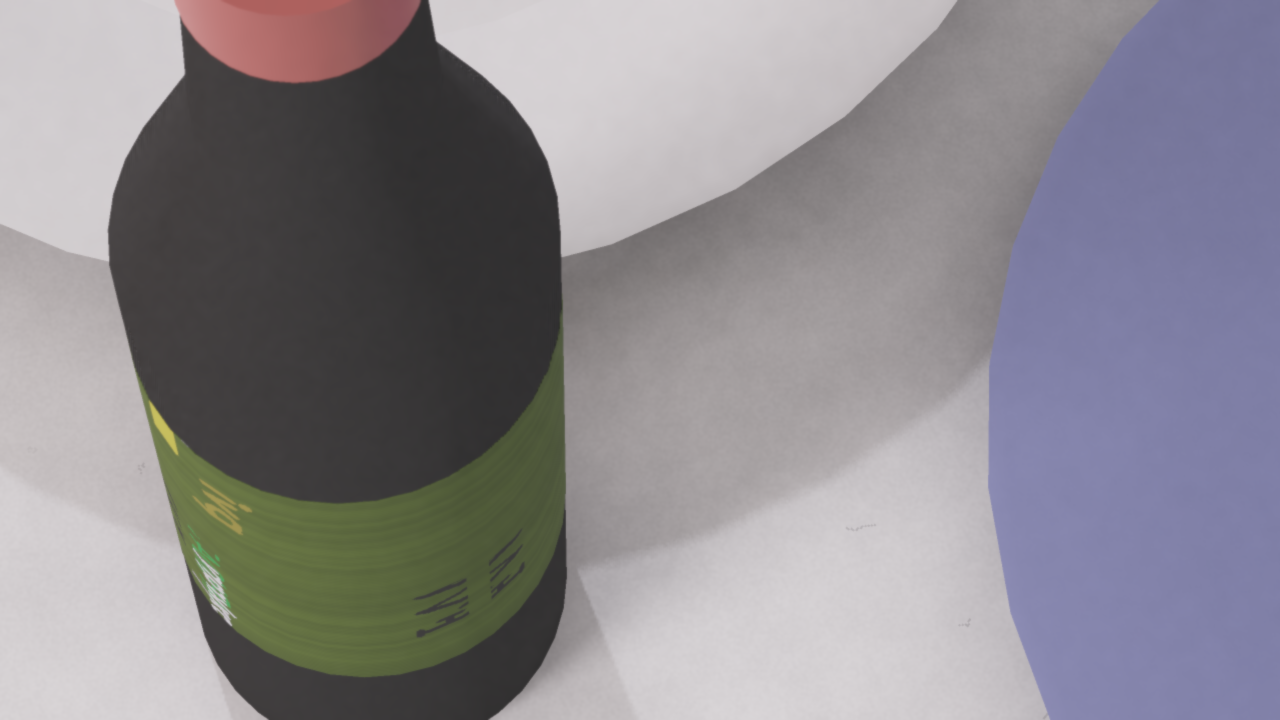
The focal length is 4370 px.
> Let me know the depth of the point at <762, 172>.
28.9 inches.
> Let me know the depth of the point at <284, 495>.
23.2 inches.
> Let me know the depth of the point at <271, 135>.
20.4 inches.
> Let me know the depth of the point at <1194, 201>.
28.3 inches.
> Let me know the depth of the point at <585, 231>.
27.7 inches.
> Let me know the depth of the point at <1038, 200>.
28.1 inches.
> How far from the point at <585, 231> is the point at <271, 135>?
7.4 inches.
